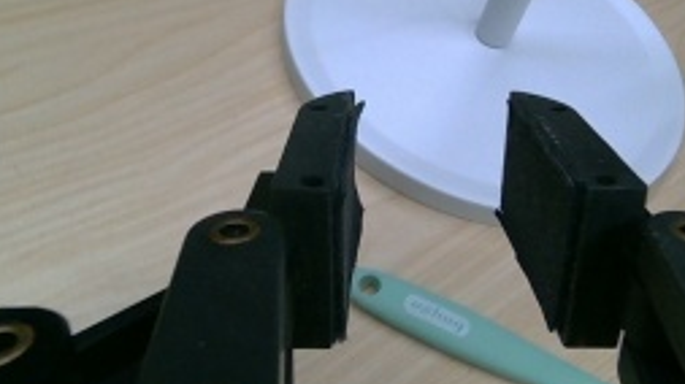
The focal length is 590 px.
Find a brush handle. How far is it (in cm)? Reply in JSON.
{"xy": [434, 320], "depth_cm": 20.6}
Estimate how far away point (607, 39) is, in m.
0.319
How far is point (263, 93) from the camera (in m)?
0.260
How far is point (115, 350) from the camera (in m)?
0.070
